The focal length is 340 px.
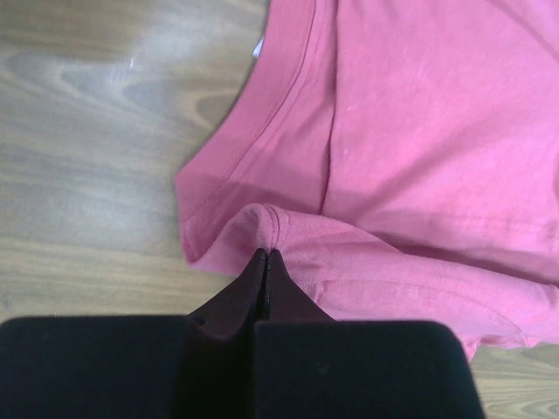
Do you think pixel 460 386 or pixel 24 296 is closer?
pixel 460 386

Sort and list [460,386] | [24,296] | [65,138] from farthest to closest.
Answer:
[24,296]
[65,138]
[460,386]

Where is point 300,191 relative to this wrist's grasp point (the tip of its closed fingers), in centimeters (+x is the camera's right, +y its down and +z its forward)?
(1.7, -3.2, 5.6)

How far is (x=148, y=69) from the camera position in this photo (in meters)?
0.169

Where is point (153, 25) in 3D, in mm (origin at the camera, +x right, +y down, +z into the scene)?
(-62, -90, 163)

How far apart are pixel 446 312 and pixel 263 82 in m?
0.186

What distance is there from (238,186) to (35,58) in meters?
0.113

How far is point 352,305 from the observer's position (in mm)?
203

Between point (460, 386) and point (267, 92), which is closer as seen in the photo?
point (460, 386)

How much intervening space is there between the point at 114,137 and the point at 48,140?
0.103 feet

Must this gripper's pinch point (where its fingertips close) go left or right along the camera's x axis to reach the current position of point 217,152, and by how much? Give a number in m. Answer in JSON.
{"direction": "left", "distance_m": 0.029}

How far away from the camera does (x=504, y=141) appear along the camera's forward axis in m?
0.223

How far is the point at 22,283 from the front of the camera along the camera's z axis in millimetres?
192

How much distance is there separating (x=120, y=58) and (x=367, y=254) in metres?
0.165

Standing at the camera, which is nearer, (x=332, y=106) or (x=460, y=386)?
(x=460, y=386)

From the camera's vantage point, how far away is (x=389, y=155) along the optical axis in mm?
209

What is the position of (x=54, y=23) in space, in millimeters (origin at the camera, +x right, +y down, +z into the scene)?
(-104, -87, 155)

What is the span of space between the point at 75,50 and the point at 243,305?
15.2 centimetres

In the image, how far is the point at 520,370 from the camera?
1.036ft

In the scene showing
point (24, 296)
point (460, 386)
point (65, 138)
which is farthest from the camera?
point (24, 296)

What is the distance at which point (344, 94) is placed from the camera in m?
0.192

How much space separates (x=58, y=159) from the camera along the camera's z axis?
17.4 cm

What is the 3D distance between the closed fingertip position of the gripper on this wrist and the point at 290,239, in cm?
3.0

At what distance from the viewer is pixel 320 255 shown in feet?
0.611

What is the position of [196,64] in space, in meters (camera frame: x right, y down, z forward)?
(-0.043, -0.076, 0.173)

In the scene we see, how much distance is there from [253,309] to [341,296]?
122 millimetres

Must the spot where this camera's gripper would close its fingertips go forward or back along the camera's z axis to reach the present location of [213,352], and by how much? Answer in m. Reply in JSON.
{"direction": "back", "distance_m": 0.105}
